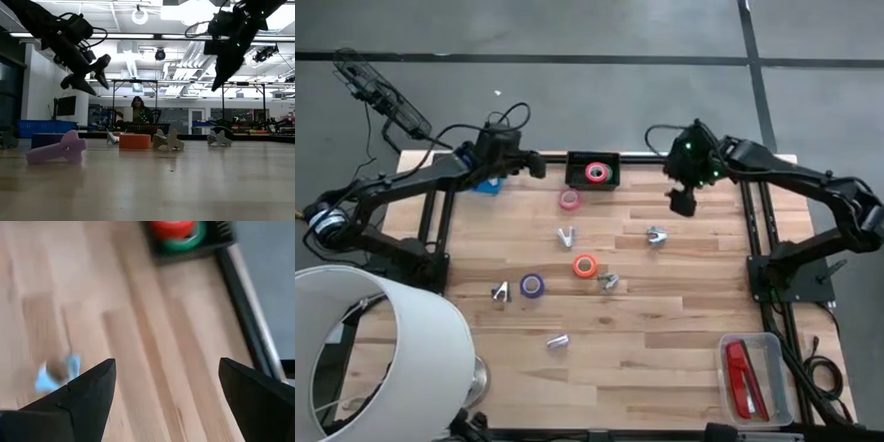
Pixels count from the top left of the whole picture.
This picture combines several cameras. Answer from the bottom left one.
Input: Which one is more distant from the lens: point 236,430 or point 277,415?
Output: point 236,430
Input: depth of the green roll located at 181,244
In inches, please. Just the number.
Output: 10.3
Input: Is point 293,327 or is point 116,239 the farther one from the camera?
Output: point 293,327
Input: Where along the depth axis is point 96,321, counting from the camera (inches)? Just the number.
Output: 10.4
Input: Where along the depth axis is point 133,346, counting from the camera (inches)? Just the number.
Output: 10.5
